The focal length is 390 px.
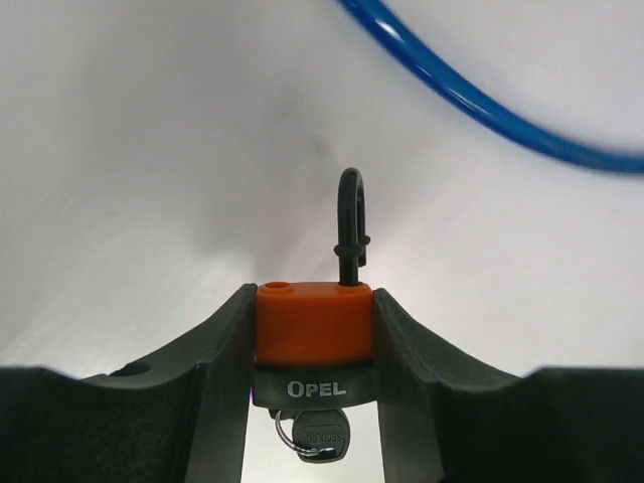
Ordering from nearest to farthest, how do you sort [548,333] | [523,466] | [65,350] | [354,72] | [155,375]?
[523,466] → [155,375] → [354,72] → [65,350] → [548,333]

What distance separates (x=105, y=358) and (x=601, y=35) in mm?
286

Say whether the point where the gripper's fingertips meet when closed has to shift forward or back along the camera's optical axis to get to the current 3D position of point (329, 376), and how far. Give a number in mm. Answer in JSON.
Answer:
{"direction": "back", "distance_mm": 22}

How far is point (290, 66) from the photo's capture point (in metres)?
0.162

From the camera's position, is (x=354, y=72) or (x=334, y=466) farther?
(x=334, y=466)

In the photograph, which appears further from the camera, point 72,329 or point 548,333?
point 548,333

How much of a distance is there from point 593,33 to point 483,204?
0.302 ft

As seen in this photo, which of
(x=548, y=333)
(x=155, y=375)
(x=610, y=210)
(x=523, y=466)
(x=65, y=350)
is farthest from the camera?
(x=548, y=333)

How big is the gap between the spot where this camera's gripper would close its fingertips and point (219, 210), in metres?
0.063

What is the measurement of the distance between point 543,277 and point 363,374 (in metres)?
0.152

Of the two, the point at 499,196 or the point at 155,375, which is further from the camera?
the point at 499,196

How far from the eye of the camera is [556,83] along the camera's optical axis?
7.35 inches

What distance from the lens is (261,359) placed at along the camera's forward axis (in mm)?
129

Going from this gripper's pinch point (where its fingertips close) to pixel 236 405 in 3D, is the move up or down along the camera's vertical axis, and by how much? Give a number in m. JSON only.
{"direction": "down", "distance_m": 0.023}

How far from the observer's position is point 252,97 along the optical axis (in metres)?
0.163

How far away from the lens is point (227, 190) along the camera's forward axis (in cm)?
17.5

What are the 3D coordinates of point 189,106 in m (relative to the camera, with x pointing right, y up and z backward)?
(-0.055, 0.058, -0.159)

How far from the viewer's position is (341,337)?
0.420 ft

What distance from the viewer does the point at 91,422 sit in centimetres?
4.4

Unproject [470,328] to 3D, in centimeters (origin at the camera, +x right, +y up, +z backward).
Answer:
(8.6, -4.8, -23.0)

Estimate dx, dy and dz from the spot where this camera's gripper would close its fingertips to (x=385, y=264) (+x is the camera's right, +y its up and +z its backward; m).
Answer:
(0.036, 0.010, -0.055)

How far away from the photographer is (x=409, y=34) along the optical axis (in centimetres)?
16.0

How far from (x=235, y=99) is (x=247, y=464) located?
20.8 cm

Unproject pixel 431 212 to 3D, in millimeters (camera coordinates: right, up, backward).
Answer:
(54, 17, -198)

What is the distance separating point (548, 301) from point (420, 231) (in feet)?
0.332

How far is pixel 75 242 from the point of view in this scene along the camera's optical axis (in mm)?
170

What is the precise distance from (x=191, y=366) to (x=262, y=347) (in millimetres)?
55
